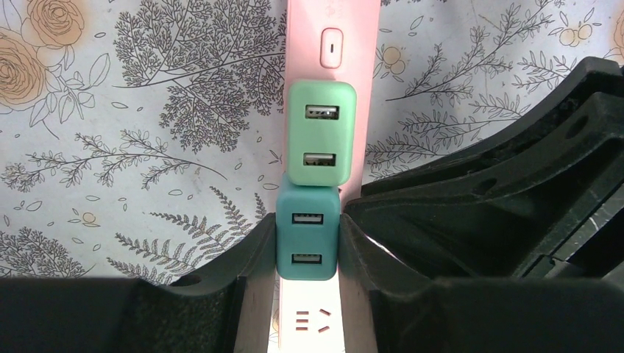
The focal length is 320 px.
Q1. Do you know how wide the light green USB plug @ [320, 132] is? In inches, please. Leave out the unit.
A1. 1

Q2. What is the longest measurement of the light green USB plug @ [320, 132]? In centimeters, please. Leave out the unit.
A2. 4

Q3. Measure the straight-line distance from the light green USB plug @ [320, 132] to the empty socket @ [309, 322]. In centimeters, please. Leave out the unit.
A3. 14

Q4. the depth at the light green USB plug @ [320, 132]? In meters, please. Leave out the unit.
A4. 0.12

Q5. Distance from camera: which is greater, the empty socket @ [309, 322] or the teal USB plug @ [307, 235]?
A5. empty socket

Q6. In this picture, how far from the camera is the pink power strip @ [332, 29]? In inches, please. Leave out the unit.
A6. 6

